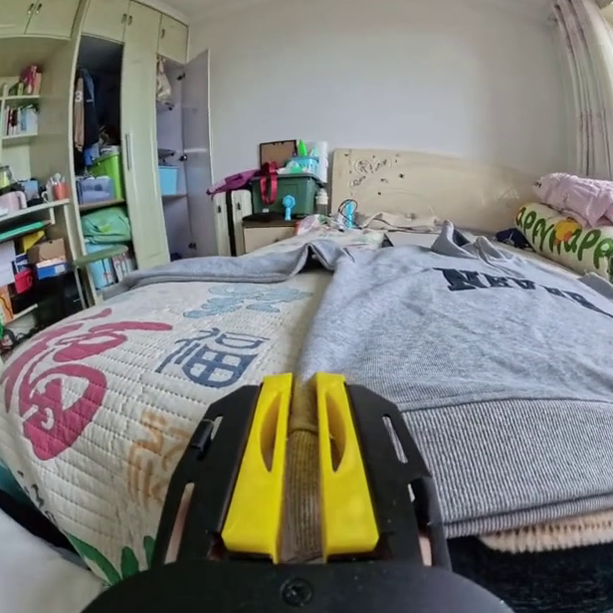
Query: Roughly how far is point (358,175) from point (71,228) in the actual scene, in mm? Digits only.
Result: 2323
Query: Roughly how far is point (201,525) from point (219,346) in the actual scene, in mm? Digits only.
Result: 205
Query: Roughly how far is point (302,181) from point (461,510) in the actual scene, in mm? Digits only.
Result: 2394
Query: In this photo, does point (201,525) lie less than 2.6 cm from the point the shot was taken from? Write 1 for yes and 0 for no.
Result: 0
